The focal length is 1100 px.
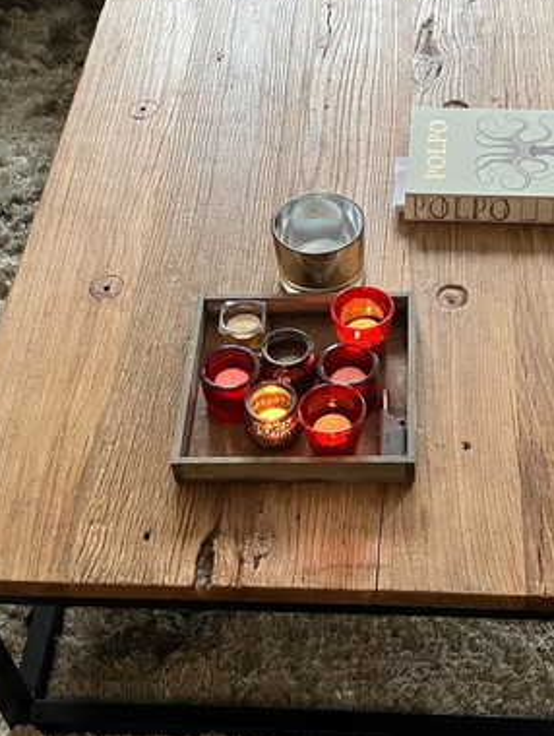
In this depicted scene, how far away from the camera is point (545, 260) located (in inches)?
47.9

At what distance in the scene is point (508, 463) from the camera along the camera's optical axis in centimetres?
103

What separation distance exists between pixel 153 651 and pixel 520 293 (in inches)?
24.7

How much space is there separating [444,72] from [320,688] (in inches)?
31.6

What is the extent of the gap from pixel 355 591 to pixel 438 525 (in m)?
0.10

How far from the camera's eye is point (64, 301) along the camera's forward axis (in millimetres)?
1232

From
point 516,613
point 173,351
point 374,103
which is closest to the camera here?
point 516,613

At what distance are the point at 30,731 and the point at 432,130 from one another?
0.86 meters

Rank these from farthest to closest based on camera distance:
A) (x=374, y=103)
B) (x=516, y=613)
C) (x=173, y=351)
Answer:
(x=374, y=103), (x=173, y=351), (x=516, y=613)

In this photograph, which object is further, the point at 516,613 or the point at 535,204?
the point at 535,204

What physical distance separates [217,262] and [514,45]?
0.54 metres

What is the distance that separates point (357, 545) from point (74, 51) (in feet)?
5.25

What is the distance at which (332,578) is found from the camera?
96 centimetres

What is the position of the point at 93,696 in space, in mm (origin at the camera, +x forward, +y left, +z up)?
(1335, 225, -403)

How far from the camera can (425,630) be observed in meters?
1.35

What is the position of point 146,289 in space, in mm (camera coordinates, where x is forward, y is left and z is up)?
(1233, 142, 84)

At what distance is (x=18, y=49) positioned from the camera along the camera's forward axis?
90.5 inches

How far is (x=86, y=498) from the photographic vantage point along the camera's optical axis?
105 cm

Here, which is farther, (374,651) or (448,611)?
(374,651)

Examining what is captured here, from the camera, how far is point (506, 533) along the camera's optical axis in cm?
98

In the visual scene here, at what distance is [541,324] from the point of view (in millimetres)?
1155

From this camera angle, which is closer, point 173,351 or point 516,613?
point 516,613

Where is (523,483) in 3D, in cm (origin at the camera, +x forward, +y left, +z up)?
(102, -23, -11)
